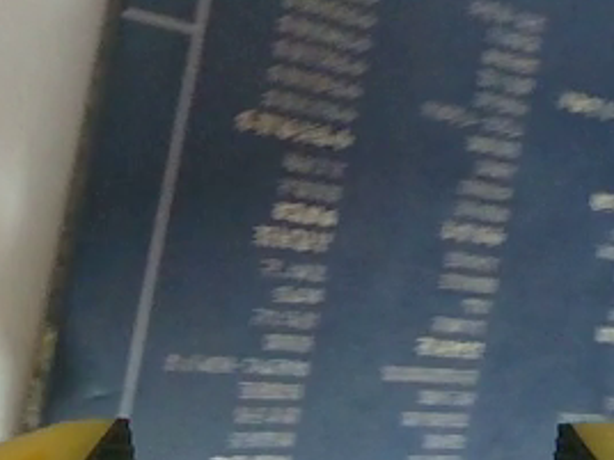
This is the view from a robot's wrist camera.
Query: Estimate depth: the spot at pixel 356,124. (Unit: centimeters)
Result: 12.1 cm
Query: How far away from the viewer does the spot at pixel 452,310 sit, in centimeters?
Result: 13.3 cm
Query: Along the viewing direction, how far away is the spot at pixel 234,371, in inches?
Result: 4.7 in
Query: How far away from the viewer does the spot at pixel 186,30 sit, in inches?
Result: 4.3 in
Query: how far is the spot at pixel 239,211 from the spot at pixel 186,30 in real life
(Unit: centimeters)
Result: 2.4 cm
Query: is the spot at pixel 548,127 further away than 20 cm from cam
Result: nope
